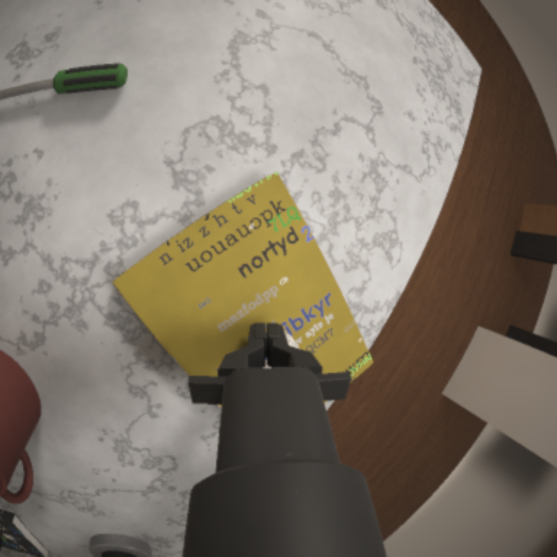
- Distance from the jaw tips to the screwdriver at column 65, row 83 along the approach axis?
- 0.6 cm
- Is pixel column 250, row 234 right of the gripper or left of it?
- left
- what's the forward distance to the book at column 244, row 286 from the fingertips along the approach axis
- 1.1 cm
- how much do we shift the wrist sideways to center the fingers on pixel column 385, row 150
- right 11.3 cm
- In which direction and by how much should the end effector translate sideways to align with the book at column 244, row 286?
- left 1.5 cm
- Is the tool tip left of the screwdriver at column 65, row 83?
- no
